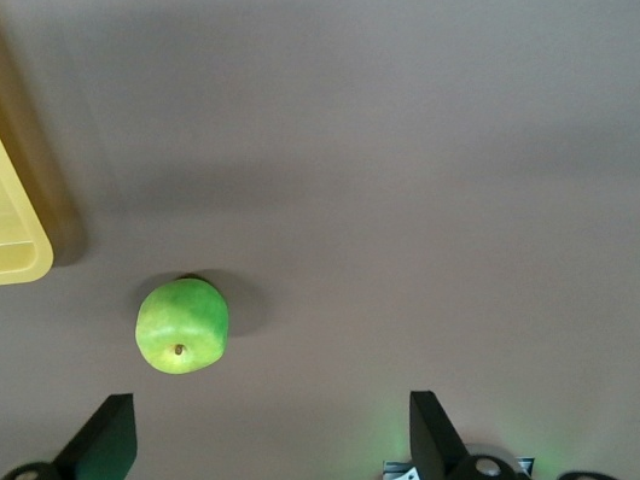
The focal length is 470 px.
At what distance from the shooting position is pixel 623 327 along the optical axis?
47.5cm

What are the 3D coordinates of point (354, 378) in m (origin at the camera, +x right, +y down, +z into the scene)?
(0.037, 0.149, 0.509)

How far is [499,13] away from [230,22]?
184 mm

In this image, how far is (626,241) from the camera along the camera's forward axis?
41.9cm

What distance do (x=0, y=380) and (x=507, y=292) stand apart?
1.791 feet

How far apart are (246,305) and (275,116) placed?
0.190m

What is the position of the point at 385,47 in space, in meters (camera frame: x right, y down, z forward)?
(0.046, -0.136, 0.328)

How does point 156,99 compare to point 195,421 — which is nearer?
point 156,99

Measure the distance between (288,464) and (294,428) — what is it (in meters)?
0.074

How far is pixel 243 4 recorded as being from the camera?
0.311 metres

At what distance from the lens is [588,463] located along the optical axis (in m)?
0.600

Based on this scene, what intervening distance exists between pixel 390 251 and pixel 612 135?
0.643 feet

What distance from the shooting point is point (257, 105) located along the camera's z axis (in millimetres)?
348

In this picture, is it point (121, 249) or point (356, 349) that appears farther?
point (356, 349)

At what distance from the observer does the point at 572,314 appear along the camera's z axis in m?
0.464

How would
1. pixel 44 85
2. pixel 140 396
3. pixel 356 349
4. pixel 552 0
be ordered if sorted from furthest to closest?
1. pixel 140 396
2. pixel 356 349
3. pixel 44 85
4. pixel 552 0

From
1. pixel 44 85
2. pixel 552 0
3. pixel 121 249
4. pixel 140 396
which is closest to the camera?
pixel 552 0

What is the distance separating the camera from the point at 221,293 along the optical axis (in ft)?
1.457

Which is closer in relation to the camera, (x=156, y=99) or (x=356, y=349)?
(x=156, y=99)

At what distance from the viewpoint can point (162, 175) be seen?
37.7 cm

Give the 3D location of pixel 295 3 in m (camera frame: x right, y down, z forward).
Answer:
(-0.017, -0.161, 0.311)

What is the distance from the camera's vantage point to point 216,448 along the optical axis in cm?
57.3
